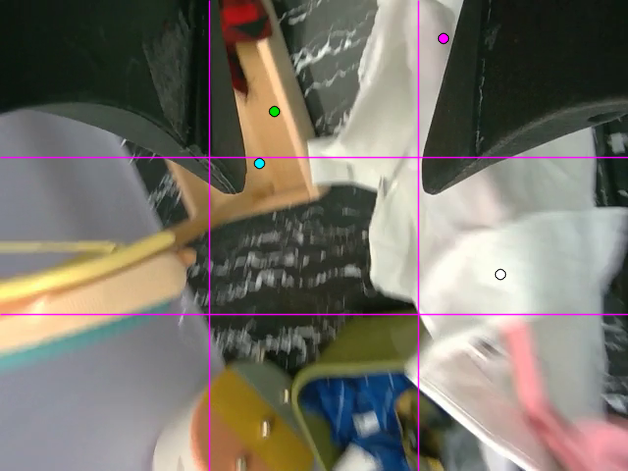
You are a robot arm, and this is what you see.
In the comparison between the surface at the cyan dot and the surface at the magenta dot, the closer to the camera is the surface at the magenta dot.
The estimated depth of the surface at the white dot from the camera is 0.17 metres.
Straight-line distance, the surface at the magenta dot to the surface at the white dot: 0.17 metres.
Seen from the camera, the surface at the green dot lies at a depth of 0.57 metres.
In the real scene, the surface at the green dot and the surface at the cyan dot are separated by 0.09 metres, point to point.
